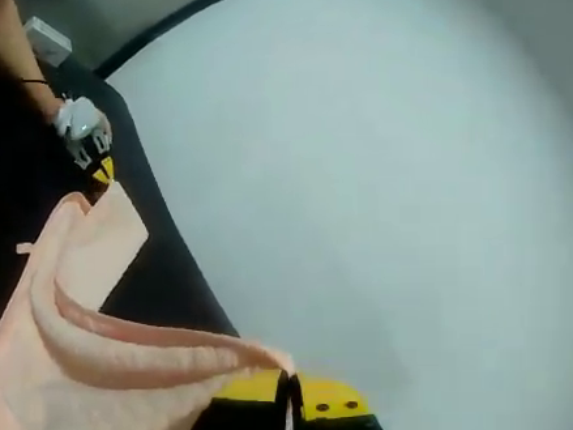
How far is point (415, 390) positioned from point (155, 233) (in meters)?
0.935

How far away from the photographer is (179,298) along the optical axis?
59.8 centimetres

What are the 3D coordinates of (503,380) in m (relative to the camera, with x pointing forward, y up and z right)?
(0.648, -0.598, 0.821)

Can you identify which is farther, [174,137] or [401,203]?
[174,137]

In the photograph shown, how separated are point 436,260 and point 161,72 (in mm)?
1209

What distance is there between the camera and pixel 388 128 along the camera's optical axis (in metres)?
0.801

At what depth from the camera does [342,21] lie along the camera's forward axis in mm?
863

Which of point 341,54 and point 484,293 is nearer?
point 484,293

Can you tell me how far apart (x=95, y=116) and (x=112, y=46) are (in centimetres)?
91.2

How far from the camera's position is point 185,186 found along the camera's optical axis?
853 mm

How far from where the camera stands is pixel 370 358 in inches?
28.76

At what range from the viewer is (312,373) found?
74.5 centimetres

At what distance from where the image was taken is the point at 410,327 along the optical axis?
2.385 ft

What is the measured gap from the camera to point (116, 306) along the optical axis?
0.389m

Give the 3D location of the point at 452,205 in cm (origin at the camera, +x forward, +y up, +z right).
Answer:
(75.4, 4.0, 51.8)

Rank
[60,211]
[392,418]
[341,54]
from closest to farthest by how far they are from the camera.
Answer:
[60,211], [392,418], [341,54]

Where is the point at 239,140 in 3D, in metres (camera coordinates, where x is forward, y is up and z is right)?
(0.848, 0.239, -0.149)

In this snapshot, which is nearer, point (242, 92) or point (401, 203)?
point (401, 203)

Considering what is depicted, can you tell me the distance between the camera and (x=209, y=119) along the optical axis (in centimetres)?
86.9

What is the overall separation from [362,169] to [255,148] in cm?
33.2

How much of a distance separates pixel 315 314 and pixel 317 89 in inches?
27.91

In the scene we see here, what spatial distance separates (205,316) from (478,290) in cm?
84.0

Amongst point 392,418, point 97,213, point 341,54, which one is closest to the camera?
point 97,213
